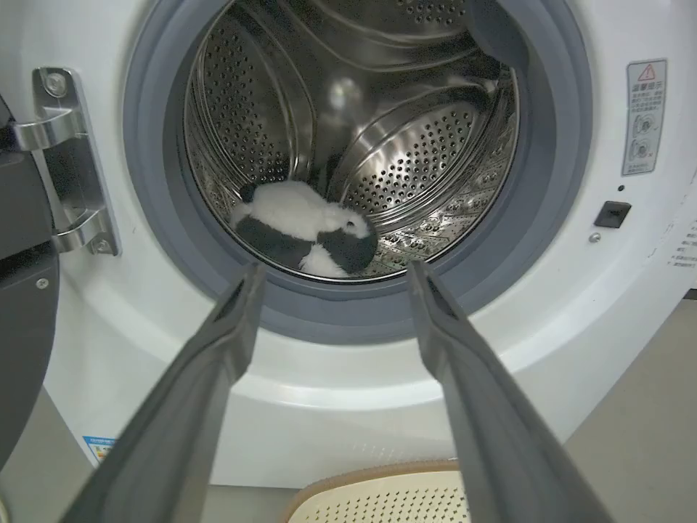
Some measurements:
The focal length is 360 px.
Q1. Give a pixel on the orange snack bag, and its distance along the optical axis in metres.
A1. This image doesn't seem to have an orange snack bag in it.

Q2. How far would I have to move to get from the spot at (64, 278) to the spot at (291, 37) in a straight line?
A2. about 0.465 m

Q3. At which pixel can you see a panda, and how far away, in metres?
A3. (307, 228), 0.478 m

